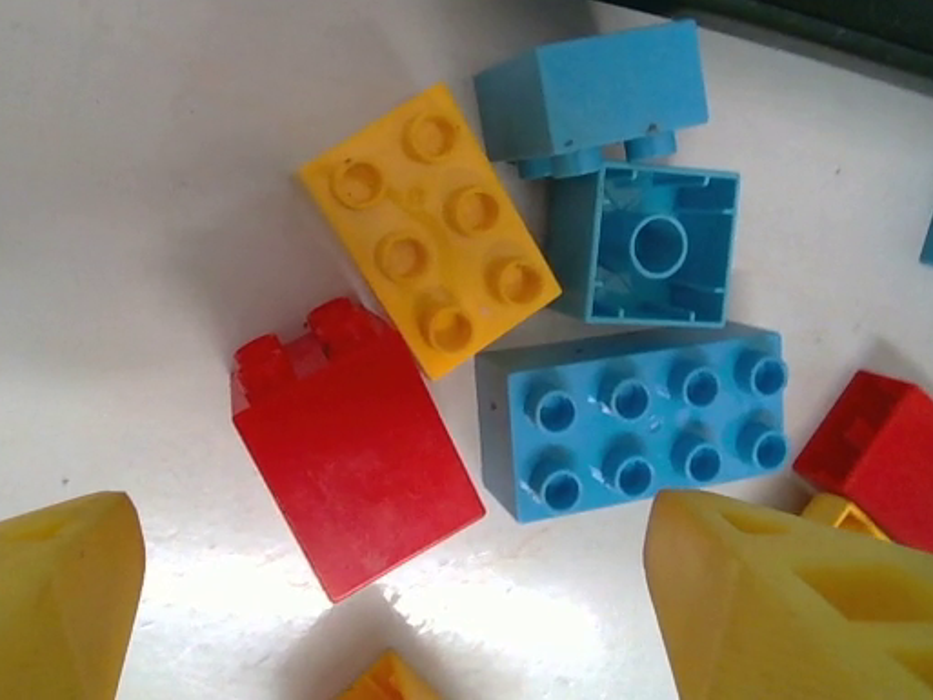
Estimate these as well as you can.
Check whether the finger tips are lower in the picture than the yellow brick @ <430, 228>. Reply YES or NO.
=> YES
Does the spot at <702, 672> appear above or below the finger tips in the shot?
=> below
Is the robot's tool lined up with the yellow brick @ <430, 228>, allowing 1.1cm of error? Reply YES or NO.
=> NO
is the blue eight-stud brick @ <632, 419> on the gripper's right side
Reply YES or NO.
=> YES
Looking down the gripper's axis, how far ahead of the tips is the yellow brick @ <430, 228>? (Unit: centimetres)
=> about 5.4cm
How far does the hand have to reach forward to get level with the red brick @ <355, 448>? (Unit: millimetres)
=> about 27mm
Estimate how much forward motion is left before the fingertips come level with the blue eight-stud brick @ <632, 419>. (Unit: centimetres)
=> about 4.5cm
